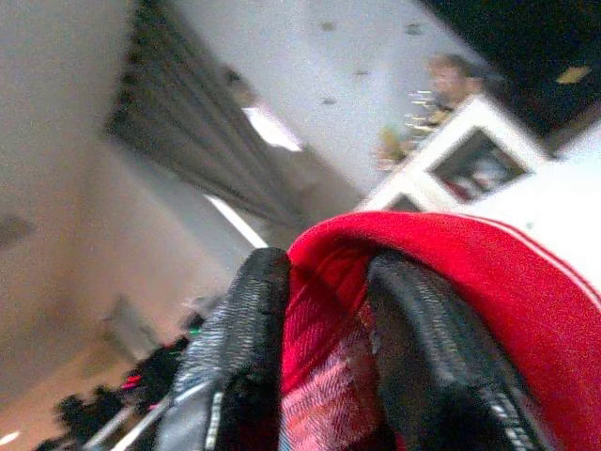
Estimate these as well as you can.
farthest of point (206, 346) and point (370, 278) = Point (370, 278)
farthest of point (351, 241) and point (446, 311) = Point (351, 241)
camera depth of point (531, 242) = 8.1 centimeters
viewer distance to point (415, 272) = 7.6 centimeters
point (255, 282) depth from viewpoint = 7.3 centimeters
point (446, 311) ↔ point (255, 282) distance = 3.5 centimeters
